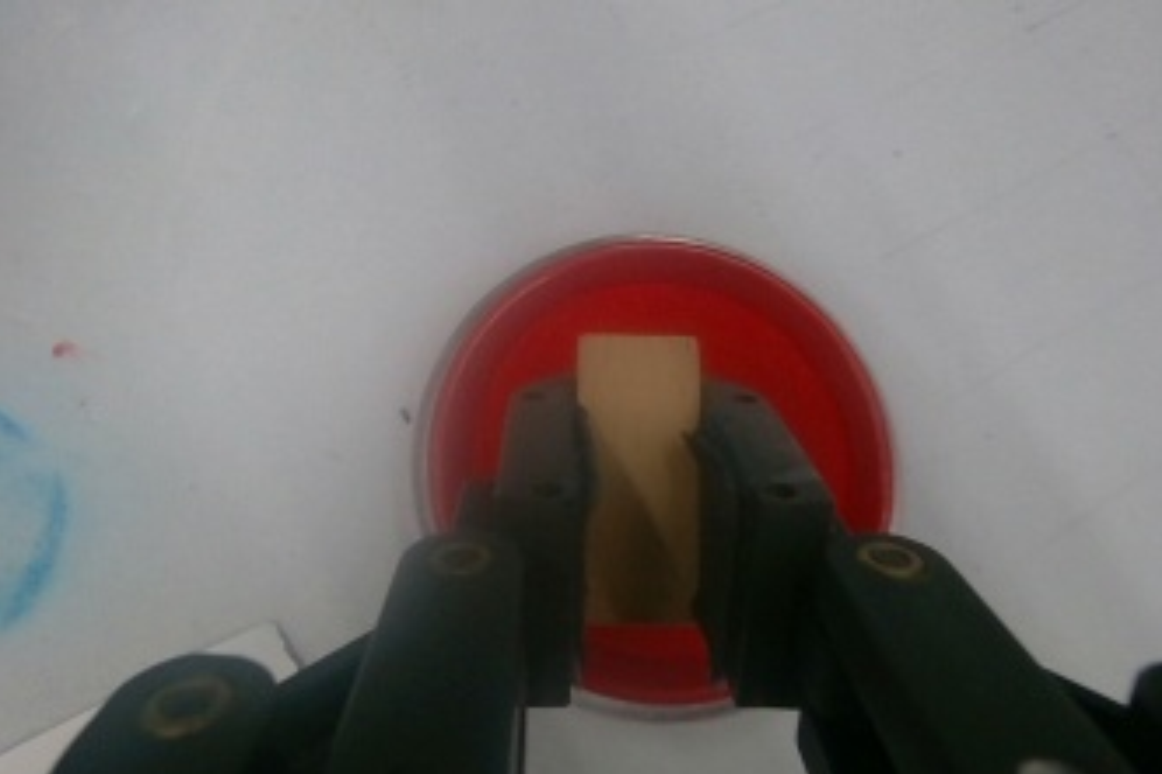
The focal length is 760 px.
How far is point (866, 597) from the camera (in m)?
0.07
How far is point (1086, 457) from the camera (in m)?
0.14
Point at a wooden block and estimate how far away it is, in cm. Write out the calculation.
Location: (635, 369)
Edges: (638, 337), (638, 621)
Apparent span = 621 - 337 = 284 px
Actual span ≈ 3.4 cm
Depth = focal length · actual span / apparent span = 760 · 3.4 / 284 = 9.1 cm
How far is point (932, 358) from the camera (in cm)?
14.7
